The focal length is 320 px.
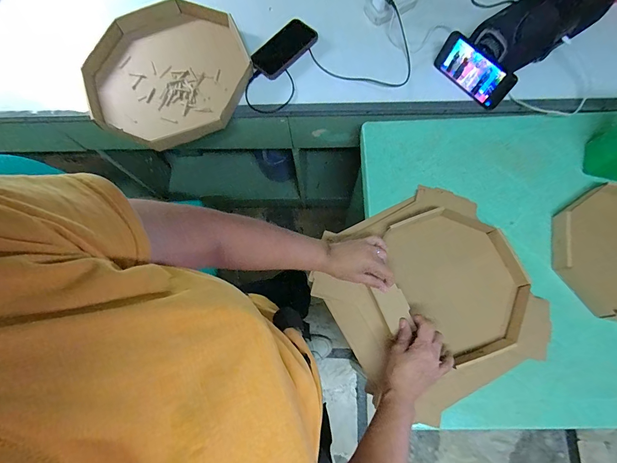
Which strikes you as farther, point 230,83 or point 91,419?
point 230,83

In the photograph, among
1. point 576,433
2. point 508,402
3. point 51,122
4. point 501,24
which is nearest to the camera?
point 508,402

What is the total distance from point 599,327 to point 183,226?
72.9 cm

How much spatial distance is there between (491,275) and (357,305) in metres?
0.248

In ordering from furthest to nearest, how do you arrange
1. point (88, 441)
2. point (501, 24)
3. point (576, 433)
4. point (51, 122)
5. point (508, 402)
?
point (576, 433) > point (51, 122) > point (501, 24) > point (508, 402) > point (88, 441)

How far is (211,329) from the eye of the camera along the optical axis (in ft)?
0.714

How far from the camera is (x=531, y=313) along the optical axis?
543 mm

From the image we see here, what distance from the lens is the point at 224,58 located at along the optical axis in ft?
2.376

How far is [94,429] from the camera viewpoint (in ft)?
0.491

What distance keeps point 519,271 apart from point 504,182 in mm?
199

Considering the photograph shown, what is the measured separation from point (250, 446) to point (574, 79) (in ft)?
2.932

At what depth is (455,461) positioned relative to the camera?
1105 millimetres

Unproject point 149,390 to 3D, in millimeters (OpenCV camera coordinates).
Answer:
(-88, 88, 175)

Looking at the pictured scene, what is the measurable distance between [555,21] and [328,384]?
3.989 ft

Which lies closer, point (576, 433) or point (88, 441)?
point (88, 441)

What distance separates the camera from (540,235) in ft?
2.028

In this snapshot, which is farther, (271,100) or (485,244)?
(271,100)

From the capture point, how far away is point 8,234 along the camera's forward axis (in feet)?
0.522

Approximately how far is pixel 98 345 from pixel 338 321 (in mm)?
470

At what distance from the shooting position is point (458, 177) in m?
0.659

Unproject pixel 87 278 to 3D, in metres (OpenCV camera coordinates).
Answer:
(-0.122, 0.026, 0.175)

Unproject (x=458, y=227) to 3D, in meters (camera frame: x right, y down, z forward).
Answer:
(0.284, -0.007, 0.601)

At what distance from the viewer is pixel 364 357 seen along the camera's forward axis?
1.882 feet
